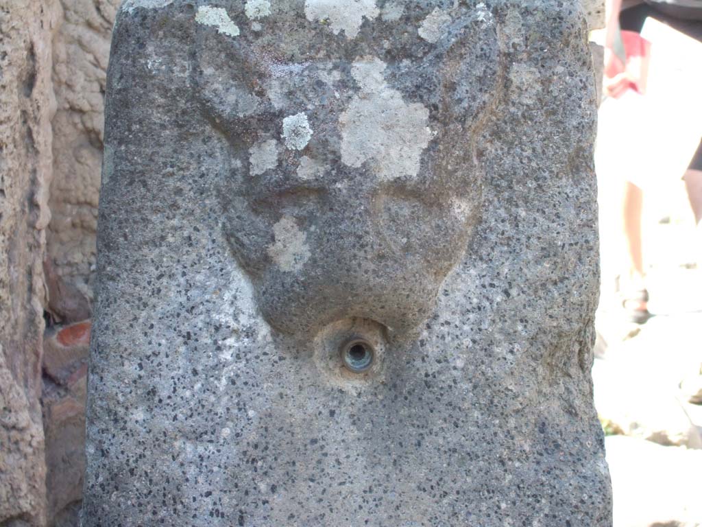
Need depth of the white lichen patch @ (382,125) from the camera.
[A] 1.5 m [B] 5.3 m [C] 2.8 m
A

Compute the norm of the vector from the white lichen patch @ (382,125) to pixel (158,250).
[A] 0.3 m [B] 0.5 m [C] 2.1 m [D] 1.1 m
A

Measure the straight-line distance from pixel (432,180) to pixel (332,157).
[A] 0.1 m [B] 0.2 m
A

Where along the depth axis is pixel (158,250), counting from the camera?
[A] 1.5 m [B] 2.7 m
A

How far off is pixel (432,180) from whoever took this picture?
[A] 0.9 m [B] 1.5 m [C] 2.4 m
B

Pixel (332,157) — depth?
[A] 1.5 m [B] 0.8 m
A

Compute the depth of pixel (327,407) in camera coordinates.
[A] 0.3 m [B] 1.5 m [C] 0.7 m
B

